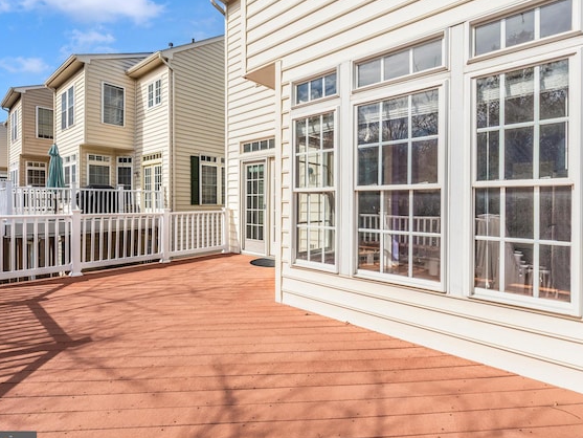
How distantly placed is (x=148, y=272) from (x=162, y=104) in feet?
19.2

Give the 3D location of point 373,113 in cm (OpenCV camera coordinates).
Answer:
(68, -88, 279)

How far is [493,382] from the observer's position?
6.76 ft

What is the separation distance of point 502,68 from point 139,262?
6.28 meters

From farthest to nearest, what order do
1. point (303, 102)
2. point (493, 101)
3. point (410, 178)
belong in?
1. point (303, 102)
2. point (410, 178)
3. point (493, 101)

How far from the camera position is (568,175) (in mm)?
1911

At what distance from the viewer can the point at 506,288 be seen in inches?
86.0

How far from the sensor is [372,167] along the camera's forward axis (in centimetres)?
282

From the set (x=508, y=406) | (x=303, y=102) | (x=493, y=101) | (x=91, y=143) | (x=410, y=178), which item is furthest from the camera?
(x=91, y=143)

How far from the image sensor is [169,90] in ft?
29.3

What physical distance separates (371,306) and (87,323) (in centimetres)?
249

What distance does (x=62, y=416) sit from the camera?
5.66 ft

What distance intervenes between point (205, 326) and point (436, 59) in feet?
9.26

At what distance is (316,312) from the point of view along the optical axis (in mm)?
3286

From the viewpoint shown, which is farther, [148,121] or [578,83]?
[148,121]

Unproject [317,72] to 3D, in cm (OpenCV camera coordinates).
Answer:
(25, -139, 315)

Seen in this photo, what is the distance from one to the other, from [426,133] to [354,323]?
168 cm

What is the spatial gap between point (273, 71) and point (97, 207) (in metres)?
6.48

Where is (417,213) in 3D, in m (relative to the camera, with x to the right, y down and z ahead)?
(0.95, -0.05, 2.57)

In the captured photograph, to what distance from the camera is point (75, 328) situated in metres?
2.90

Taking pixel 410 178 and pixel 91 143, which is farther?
pixel 91 143

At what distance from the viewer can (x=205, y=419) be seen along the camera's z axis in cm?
171

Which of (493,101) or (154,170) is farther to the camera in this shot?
(154,170)
